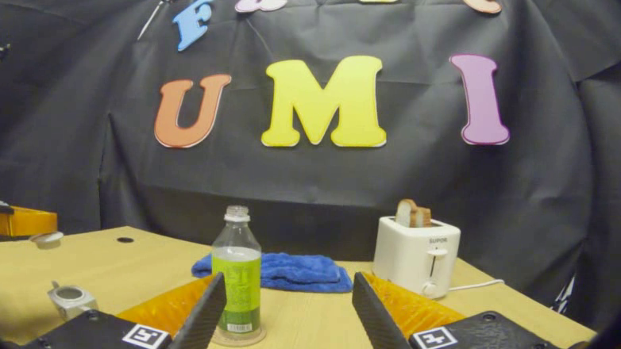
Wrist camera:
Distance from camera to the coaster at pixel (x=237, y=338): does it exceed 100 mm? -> Yep.
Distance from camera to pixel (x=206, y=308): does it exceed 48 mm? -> Yep.
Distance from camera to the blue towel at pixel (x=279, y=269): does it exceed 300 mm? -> Yep.
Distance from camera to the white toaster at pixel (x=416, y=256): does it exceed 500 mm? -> Nope.
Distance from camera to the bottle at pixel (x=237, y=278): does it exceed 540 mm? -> Nope.
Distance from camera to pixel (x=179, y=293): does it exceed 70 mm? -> Yep.
